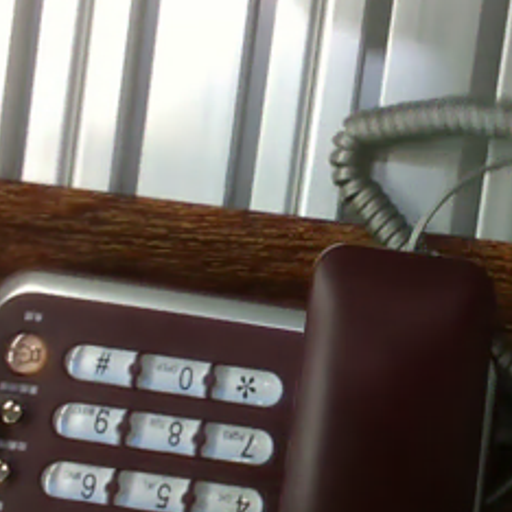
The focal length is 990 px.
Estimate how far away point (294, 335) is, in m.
0.31
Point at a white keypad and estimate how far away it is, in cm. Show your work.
Position in the image: (239, 445)
Edge pixels: (206, 440), (273, 448)
Size in pixels = √((273 - 206)² + (448 - 440)²) = 67 px
Real size ≈ 2.1 cm
Distance = focal length · real size / size in pixels = 990 · 2.1 / 67 = 31.0 cm
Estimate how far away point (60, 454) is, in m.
0.31
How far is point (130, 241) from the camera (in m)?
0.34
